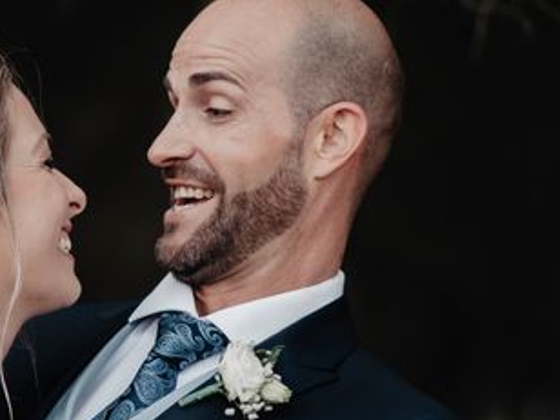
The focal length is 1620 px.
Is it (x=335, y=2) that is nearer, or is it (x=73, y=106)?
(x=335, y=2)

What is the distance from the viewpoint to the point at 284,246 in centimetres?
348

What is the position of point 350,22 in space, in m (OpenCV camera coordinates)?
(0.15, -0.41, 3.56)

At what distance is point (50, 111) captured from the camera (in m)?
10.3

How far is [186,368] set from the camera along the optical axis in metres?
3.40

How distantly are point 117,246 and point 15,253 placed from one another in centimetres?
748

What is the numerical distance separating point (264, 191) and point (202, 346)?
1.15 feet

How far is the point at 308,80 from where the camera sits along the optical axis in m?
3.50

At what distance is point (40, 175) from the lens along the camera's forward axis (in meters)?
3.06

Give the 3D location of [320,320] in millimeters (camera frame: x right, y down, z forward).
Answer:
(87, 237, 3479)

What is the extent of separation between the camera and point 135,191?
1051cm

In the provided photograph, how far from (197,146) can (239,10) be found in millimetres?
332

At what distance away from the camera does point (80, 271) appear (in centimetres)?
1054

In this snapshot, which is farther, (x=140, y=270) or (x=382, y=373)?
(x=140, y=270)

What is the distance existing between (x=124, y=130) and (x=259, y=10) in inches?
270

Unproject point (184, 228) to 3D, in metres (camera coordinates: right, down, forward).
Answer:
(-0.20, 0.04, 3.43)

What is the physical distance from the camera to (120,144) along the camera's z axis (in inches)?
406

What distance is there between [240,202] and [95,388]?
0.52m

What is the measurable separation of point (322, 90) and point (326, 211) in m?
0.26
